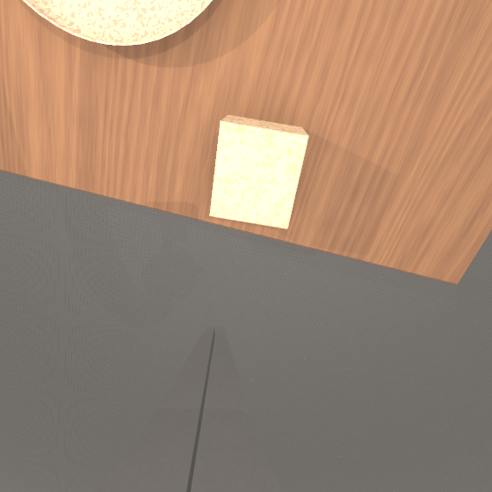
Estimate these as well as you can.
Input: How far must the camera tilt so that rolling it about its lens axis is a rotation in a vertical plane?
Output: 64 deg.
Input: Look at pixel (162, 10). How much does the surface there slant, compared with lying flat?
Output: 23 deg.
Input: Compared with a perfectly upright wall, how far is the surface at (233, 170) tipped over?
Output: 90 deg.
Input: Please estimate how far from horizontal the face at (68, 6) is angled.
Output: 27 deg.
